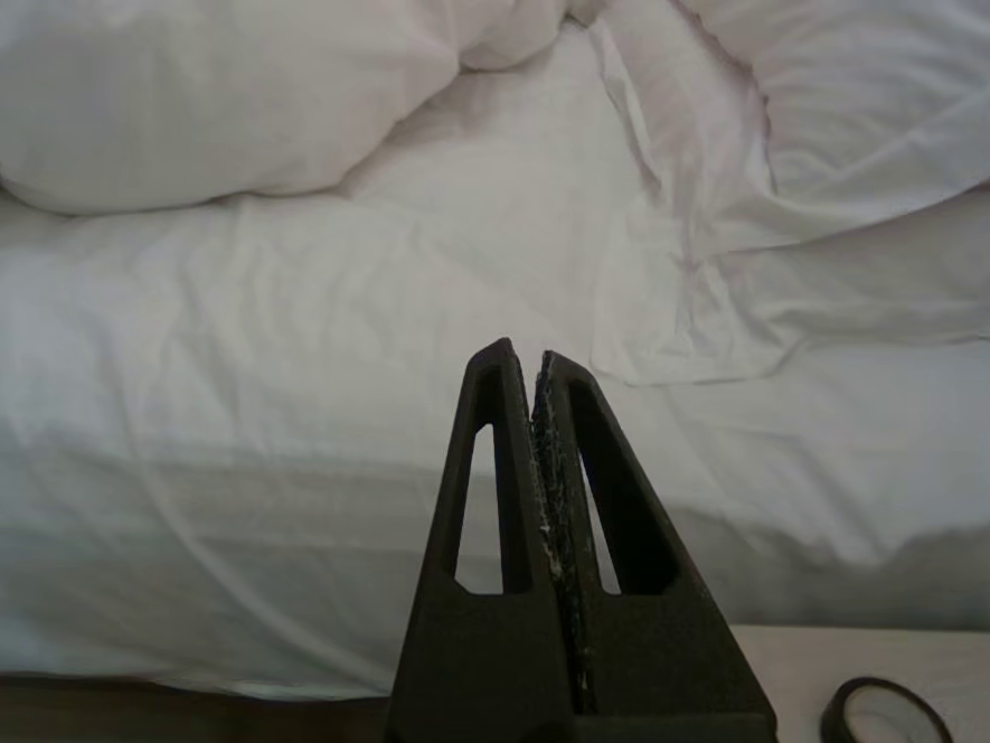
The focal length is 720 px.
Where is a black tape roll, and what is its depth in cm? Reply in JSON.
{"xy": [867, 689], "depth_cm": 36.4}
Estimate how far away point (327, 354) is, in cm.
46.7
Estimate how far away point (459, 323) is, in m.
0.488
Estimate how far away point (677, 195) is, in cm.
57.5
